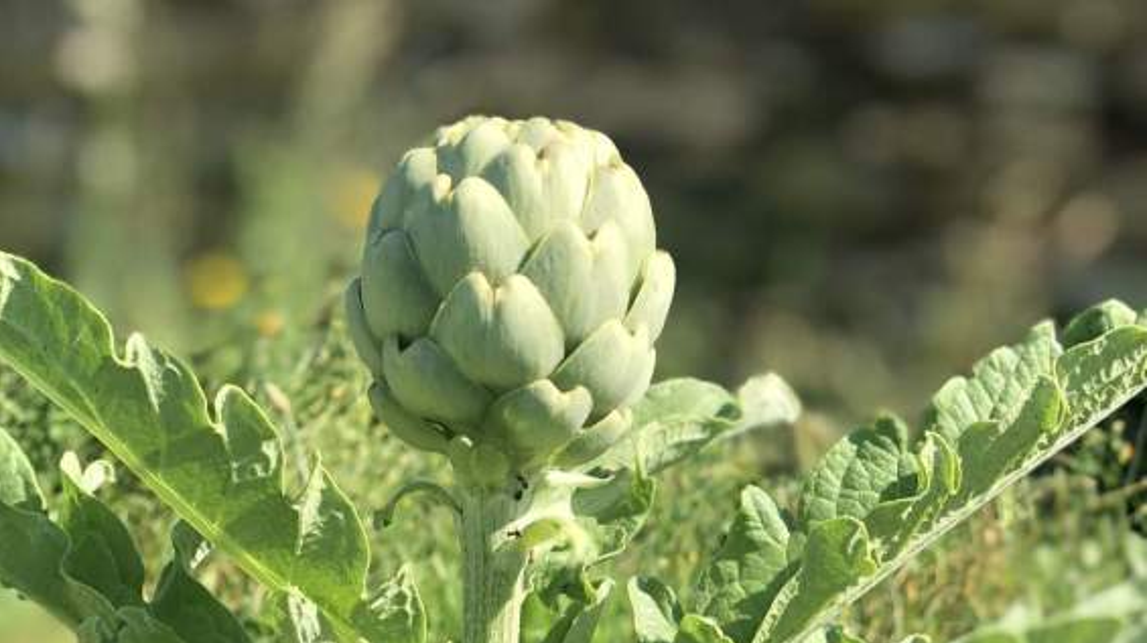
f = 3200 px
> What is the depth value of the artichoke at (512, 295)?
(1) 597 mm (2) 907 mm
(2) 907 mm
> How far away from the viewer does the artichoke stem at (492, 611) sit?
(1) 973 mm (2) 466 mm
(1) 973 mm
> Please give distance of the spot at pixel (936, 570) from the artichoke at (512, 295).
(1) 340 mm (2) 161 mm
(1) 340 mm
> If you measured straight from the spot at pixel (413, 349) to the artichoke stem at (492, 611) with a ruler, what would you get?
(1) 96 mm (2) 52 mm
(1) 96 mm
> Along the viewing direction, how far away is the spot at pixel (413, 349)?
(1) 922 mm (2) 449 mm
(1) 922 mm
